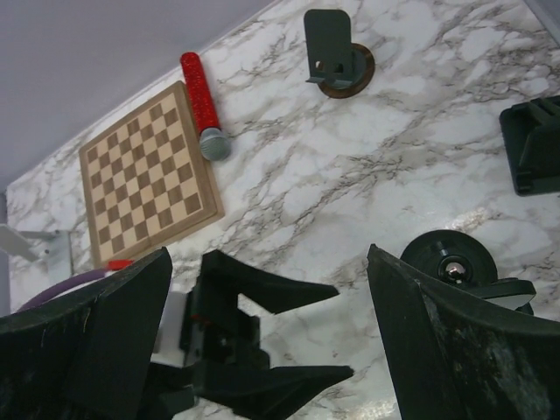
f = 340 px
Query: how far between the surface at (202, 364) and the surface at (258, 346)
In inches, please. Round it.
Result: 4 in
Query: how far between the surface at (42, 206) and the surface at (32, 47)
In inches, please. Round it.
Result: 14 in
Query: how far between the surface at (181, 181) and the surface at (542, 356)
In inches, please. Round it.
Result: 23 in
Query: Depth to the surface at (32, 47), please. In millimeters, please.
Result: 583 mm
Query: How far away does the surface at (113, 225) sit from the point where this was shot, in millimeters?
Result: 646 mm
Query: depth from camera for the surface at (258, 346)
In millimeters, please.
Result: 327 mm
